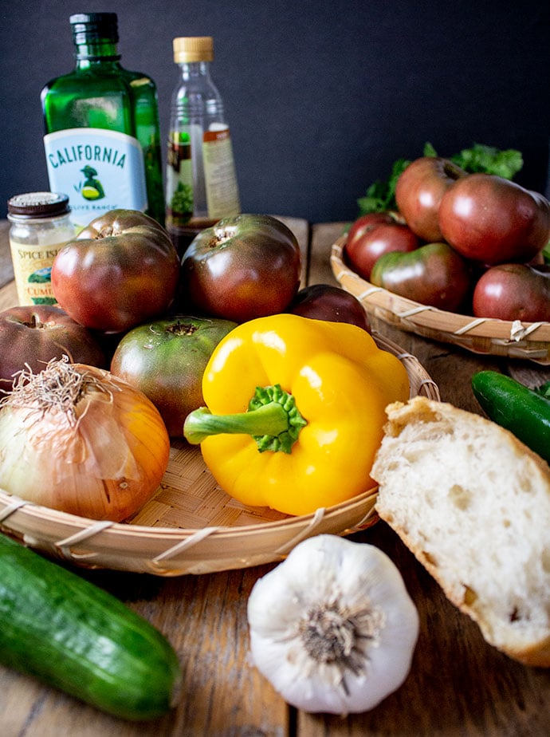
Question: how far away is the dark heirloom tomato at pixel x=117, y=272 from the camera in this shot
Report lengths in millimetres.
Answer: 589 mm

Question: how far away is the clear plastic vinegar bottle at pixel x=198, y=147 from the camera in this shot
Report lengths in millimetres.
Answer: 812 mm

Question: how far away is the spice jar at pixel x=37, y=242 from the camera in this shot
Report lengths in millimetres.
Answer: 660 mm

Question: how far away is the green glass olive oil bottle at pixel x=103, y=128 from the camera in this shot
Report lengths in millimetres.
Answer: 732 mm

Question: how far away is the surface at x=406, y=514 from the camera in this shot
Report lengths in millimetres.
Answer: 499 mm

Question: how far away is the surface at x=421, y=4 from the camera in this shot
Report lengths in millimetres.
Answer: 927 mm

